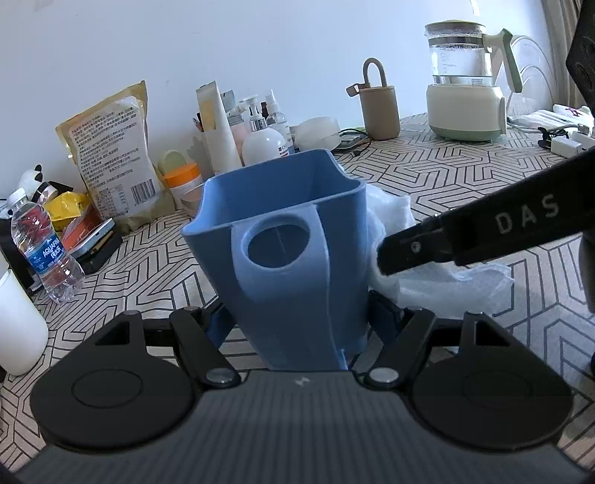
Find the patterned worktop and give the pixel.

[465, 179]

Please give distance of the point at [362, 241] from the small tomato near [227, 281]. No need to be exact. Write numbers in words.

no small tomato in view

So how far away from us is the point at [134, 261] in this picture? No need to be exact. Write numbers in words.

two hundred seventy-five millimetres

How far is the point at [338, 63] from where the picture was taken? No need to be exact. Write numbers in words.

five hundred thirteen millimetres

